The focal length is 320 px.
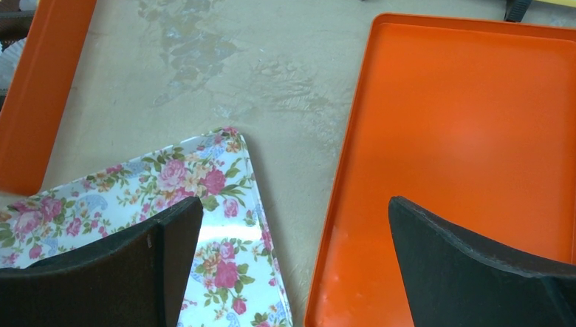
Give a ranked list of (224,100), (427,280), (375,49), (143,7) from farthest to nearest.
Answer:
1. (143,7)
2. (224,100)
3. (375,49)
4. (427,280)

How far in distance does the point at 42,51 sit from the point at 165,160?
0.631 feet

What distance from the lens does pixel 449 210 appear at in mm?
276

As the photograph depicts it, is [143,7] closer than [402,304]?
No

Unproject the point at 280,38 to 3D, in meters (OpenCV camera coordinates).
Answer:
(-0.008, -0.140, 0.363)

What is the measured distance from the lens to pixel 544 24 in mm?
293

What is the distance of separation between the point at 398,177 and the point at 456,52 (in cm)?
14.1

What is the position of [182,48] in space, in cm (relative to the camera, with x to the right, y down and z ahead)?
(-12.5, -13.7, 38.7)

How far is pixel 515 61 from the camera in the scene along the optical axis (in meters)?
0.300

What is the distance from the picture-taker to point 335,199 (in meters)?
0.298

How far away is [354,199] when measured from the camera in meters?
0.295

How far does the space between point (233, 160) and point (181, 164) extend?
5.8 cm

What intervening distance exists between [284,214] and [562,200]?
0.785 feet

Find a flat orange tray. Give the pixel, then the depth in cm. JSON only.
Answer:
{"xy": [481, 135], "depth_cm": 28.8}

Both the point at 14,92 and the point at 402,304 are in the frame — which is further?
the point at 14,92

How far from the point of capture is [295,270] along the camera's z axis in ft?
0.948

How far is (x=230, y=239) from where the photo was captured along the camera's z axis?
0.306 m

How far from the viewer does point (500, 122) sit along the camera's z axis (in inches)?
11.30
